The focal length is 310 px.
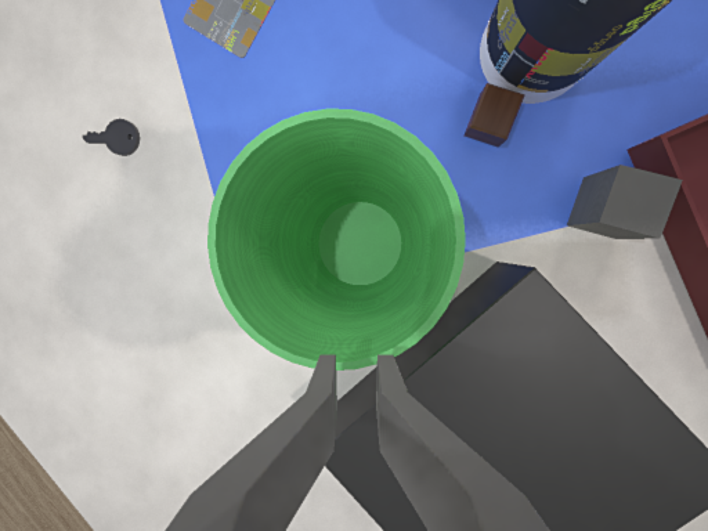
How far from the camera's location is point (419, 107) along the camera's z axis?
0.212 meters

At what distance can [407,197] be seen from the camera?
151 mm

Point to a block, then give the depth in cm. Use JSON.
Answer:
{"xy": [494, 115], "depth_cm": 19.0}

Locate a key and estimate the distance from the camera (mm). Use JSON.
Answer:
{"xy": [116, 137], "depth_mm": 235}

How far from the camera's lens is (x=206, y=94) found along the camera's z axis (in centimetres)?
22.7

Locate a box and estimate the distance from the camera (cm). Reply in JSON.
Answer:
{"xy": [533, 415], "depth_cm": 16.2}

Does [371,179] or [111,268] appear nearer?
[371,179]

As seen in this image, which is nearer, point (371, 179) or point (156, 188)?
point (371, 179)

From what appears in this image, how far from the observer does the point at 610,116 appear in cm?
19.9

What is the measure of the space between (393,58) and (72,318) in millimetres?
317

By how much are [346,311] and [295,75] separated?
0.562ft

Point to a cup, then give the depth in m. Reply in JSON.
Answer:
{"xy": [336, 238], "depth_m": 0.220}

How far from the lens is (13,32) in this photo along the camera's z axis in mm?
242

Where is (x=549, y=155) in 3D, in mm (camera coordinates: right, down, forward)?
(128, -72, 205)

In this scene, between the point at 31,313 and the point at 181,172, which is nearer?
the point at 181,172

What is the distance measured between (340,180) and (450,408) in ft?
0.446

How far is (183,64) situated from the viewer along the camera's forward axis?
0.228 meters

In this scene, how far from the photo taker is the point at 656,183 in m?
0.170

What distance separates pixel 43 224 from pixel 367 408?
0.290m

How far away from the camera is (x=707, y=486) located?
0.508ft

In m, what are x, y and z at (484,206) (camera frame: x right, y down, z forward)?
(0.089, -0.040, 0.211)
